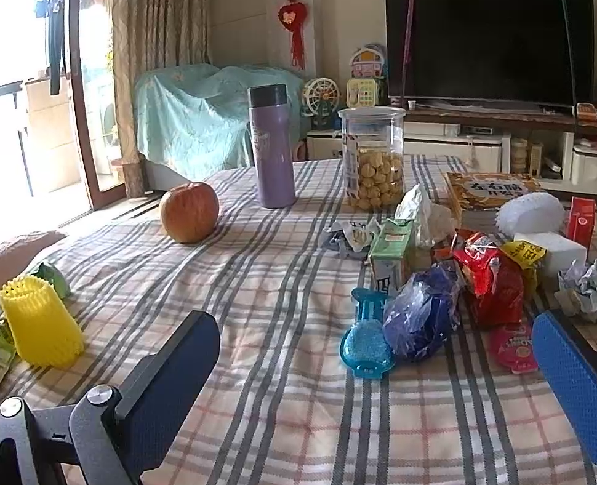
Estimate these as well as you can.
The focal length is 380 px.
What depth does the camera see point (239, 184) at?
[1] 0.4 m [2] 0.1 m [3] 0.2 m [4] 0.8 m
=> 4
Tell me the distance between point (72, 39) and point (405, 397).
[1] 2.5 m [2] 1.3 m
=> 1
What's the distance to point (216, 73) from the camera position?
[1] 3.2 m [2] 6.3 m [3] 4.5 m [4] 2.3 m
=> 4
